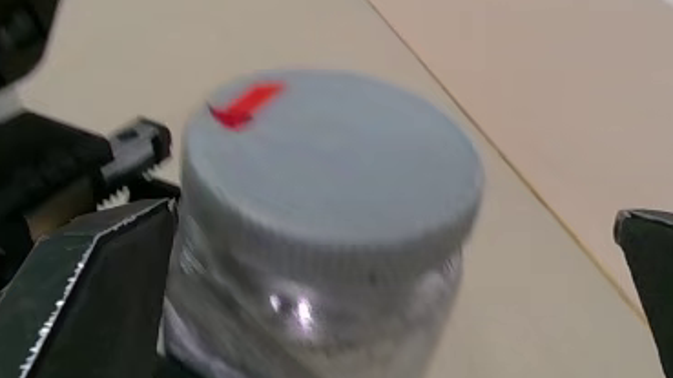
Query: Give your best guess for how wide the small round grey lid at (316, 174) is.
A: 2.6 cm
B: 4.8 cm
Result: B
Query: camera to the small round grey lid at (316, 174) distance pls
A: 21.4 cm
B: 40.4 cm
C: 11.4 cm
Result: C
